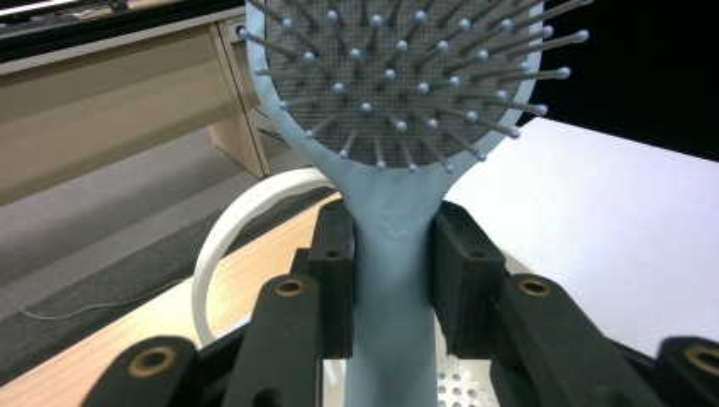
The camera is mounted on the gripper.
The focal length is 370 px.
Which has more distance from the camera: the spot at pixel (x=214, y=362) or the spot at pixel (x=290, y=211)? Answer: the spot at pixel (x=290, y=211)
how far away is the spot at pixel (x=14, y=172) from the camera in this shot
Answer in centimetres. Round it. Answer: about 103cm
how far away is the spot at pixel (x=14, y=172) from the spot at pixel (x=521, y=21)
Answer in centimetres. Round it. Answer: about 139cm
how far away is the spot at pixel (x=138, y=133) from the camera in this shot
Answer in centimetres. Round it. Answer: about 120cm
Give me the depth of the spot at pixel (x=153, y=66). Answer in centimetres. Round it. Answer: about 116cm
Depth check: which is nearer the camera, the spot at pixel (x=89, y=211) or the spot at pixel (x=521, y=21)? Answer: the spot at pixel (x=521, y=21)
Please compute the straight-line distance between the spot at pixel (x=290, y=211) and the spot at pixel (x=214, y=362). Answer in centimetres. Round it. Answer: about 143cm
